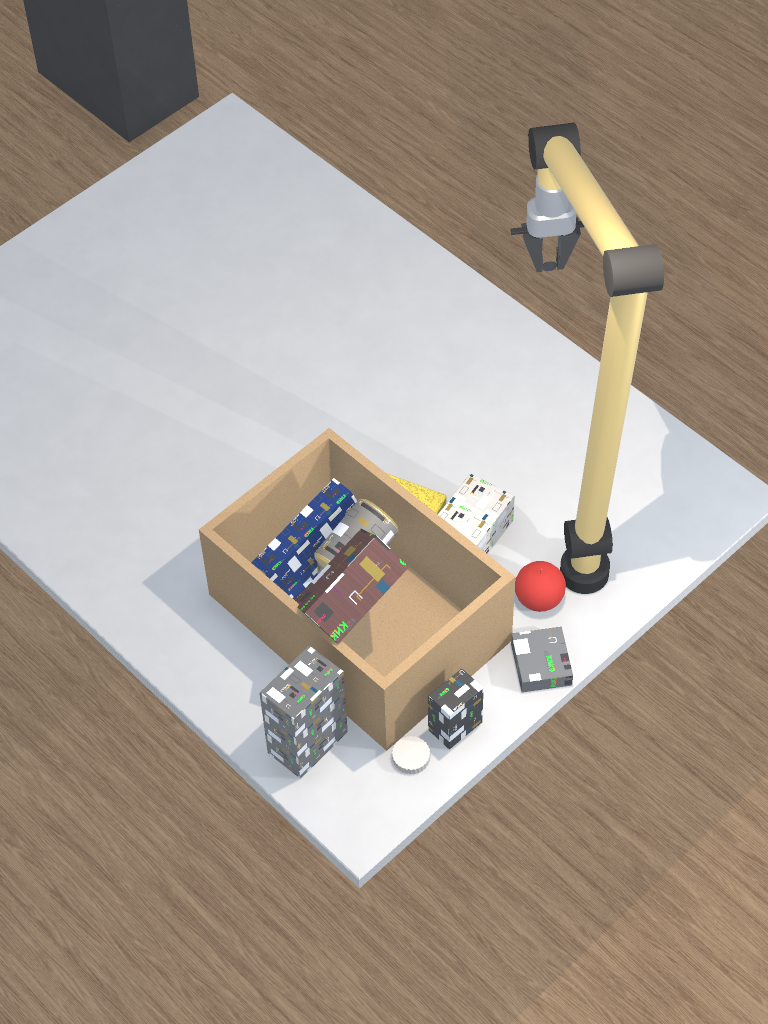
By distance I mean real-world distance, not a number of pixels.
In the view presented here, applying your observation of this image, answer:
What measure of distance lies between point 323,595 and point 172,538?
1.374 ft

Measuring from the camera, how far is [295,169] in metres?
3.60

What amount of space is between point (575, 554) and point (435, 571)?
211 millimetres

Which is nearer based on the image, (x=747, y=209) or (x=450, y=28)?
(x=747, y=209)

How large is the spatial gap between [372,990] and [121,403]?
3.767ft

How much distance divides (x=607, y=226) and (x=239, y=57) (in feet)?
8.99

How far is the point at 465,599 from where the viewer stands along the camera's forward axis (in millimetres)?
3023

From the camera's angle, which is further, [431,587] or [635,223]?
[635,223]

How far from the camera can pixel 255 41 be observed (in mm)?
5086

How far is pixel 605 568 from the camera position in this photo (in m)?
3.05

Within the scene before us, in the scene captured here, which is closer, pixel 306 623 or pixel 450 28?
pixel 306 623

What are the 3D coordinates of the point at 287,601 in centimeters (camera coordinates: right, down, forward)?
(-13.5, 12.5, 287.0)

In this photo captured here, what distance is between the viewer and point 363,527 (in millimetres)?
2928

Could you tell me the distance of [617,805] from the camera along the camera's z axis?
3.83m

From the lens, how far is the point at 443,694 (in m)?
2.86

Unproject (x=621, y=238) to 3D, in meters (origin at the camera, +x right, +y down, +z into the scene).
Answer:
(0.286, -0.329, 2.467)

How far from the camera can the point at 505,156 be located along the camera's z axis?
190.32 inches
